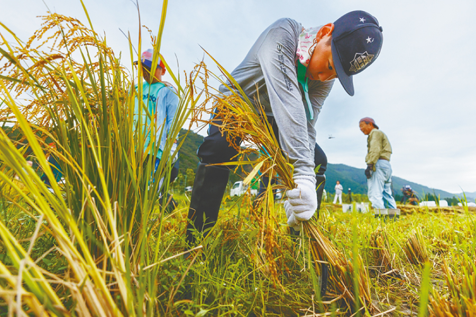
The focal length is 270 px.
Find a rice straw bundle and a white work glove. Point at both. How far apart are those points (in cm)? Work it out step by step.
Rice straw bundle: pixel (275, 164), depth ~ 70.1 cm
White work glove: pixel (303, 198), depth ~ 74.3 cm
Offset across the image ~ 12.4 cm
Depth offset = 74.3 - 70.1 = 4.2 cm
Total distance = sqrt(offset across the image**2 + depth offset**2) = sqrt(12.4**2 + 4.2**2) = 13.1 cm
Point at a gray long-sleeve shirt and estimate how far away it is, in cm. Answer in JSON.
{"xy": [283, 90], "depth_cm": 84.5}
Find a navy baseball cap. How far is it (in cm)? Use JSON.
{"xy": [354, 45], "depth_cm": 89.9}
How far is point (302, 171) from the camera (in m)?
0.778
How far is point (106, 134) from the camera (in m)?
0.578
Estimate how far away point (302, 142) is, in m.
0.807
